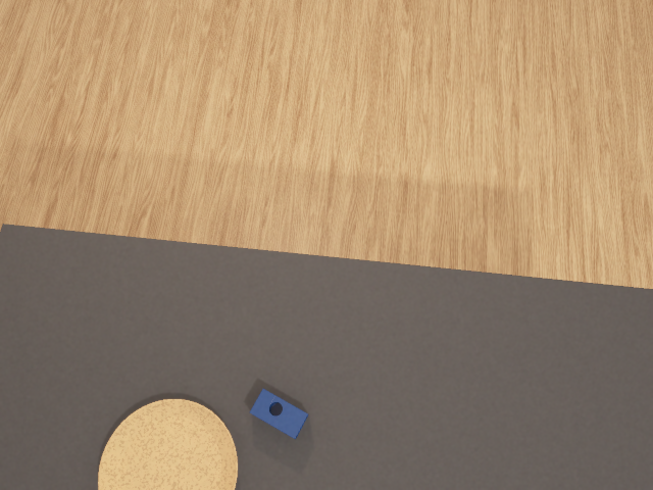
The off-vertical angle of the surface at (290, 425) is 90 deg.
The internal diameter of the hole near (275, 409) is 17 mm.
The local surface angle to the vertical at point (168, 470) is 90 deg.
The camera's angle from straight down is 19 deg.
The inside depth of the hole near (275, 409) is 22 mm.
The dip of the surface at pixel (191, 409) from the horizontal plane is 31 deg.
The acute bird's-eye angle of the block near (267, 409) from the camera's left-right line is 28 deg.
